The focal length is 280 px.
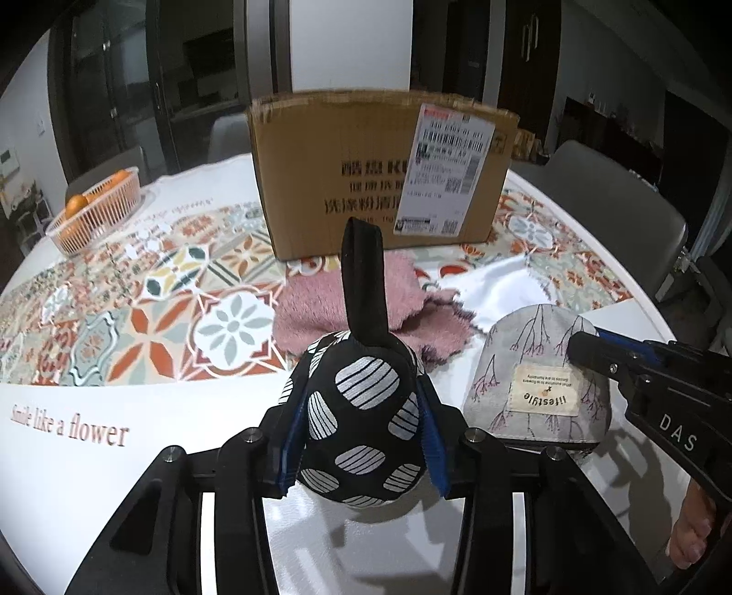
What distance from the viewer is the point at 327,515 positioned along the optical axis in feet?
0.40

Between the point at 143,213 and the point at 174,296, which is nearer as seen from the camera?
the point at 174,296

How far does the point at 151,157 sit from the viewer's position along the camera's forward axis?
3.654 feet

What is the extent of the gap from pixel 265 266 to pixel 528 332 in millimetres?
232

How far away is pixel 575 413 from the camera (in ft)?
0.39

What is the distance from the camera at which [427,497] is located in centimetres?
12.9

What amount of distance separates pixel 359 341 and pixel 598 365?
0.416ft

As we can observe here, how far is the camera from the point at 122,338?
0.20 m

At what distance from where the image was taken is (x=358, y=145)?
7.42 inches

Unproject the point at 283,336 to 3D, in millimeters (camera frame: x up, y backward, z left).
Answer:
(-17, -185, 53)

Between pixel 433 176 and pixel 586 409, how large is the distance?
8.35 inches

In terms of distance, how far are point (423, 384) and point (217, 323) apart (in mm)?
182

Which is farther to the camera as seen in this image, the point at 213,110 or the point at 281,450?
the point at 213,110

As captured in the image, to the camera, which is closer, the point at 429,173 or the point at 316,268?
the point at 429,173

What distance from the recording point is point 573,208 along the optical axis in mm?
407

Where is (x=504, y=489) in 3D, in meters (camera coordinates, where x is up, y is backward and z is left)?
(-0.043, -0.052, -0.035)

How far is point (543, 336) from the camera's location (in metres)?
0.14

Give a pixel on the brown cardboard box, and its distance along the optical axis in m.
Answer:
(375,170), 0.207 m
